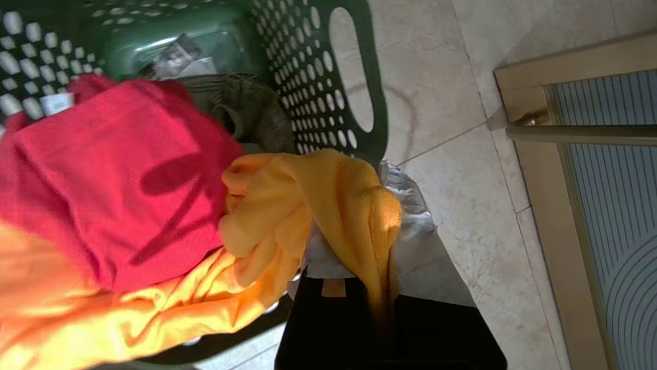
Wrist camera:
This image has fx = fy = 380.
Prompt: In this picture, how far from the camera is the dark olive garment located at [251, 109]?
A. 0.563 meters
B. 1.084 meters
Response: A

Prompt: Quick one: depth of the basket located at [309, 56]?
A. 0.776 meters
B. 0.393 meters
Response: B

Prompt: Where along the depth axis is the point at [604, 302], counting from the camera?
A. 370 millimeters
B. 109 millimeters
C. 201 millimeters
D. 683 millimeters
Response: D

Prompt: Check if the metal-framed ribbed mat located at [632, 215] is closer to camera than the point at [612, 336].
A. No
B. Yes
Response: B

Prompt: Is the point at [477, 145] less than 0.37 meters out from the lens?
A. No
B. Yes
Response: A

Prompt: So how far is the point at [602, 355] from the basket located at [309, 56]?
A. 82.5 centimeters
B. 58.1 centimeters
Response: A

